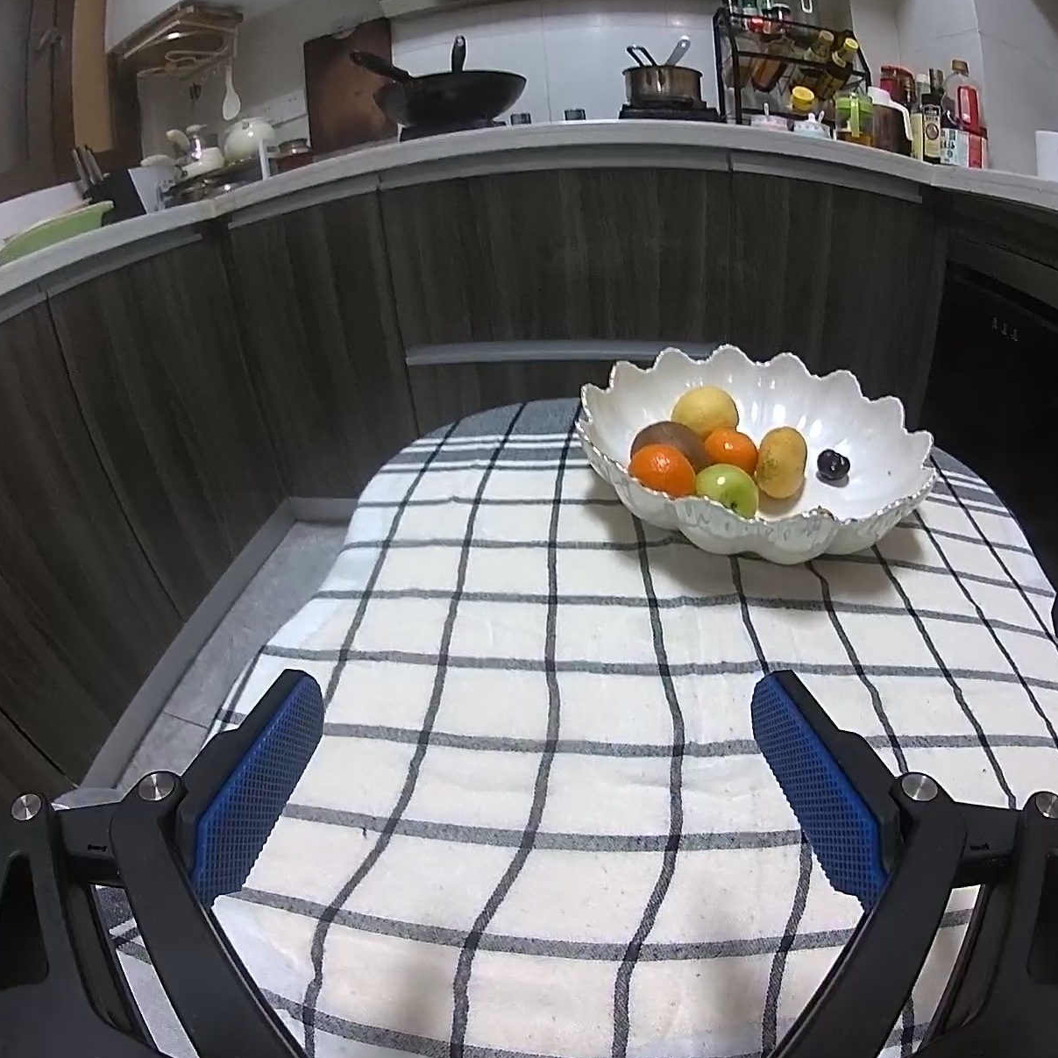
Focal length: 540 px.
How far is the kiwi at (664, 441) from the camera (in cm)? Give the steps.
Physical size ≈ 5.3 cm
Opposite edges: (636, 435), (706, 451)
Size in the image = √((706 − 636)² + (451 − 435)²) = 72 px
Depth = focal length × physical size ÷ size in the image = 540 × 5.3 ÷ 72 = 39.8 cm
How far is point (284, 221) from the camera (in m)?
0.815
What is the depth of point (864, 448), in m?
0.404
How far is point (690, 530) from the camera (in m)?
0.315
